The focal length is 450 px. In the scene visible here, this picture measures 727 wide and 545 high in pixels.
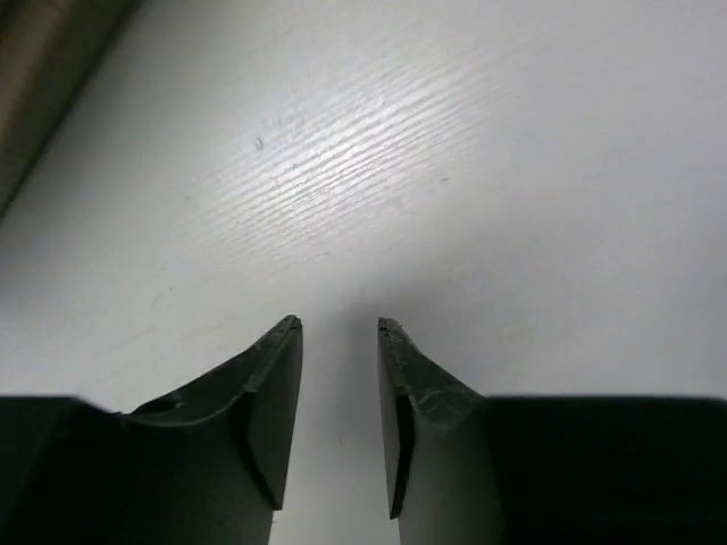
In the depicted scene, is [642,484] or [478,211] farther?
[478,211]

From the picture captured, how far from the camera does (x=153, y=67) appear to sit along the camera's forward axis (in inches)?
7.69

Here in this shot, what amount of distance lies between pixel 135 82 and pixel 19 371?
15.3 centimetres

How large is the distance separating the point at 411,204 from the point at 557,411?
0.170 metres

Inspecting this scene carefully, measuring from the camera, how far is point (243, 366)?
0.099 meters

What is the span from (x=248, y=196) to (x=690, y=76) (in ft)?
0.639

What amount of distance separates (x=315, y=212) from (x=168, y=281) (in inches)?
3.03

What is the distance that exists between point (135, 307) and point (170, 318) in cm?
1.8

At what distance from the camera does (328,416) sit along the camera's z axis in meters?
0.216

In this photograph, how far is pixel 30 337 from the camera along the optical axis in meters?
0.218

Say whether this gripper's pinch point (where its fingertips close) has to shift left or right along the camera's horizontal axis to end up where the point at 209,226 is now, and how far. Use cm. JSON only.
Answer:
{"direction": "left", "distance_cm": 6.2}

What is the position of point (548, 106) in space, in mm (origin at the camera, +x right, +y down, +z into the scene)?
(82, -73, 189)

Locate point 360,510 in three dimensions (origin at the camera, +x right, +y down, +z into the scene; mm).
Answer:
(3, 117, 222)

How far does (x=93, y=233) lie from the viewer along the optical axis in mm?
208

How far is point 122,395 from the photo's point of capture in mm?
220

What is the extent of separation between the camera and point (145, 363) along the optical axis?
21.7 cm

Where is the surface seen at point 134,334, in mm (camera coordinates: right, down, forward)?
(-107, 28, 215)

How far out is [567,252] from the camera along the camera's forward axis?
0.648 ft

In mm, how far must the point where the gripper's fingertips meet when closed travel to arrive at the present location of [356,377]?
70

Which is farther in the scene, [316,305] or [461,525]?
[316,305]

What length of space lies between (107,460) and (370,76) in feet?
0.610

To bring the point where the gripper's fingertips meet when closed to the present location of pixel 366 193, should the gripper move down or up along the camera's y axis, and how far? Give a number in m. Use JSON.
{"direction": "up", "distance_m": 0.054}

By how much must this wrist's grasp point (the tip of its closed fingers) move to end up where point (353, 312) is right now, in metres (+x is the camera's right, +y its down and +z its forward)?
(0.005, 0.000, 0.058)

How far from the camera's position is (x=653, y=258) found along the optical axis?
196 millimetres
